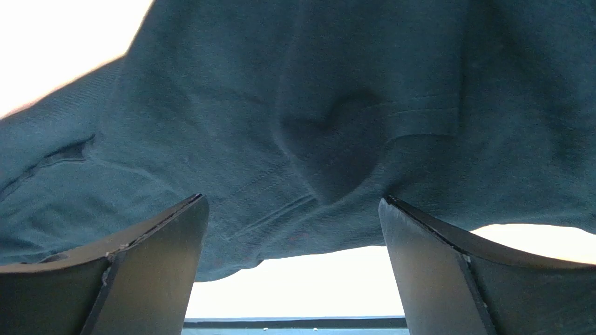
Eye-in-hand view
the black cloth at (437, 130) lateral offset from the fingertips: right 6.3 cm
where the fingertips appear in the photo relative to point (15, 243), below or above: above
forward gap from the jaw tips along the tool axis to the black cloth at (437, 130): 1.2 cm
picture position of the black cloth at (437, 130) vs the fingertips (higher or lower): higher
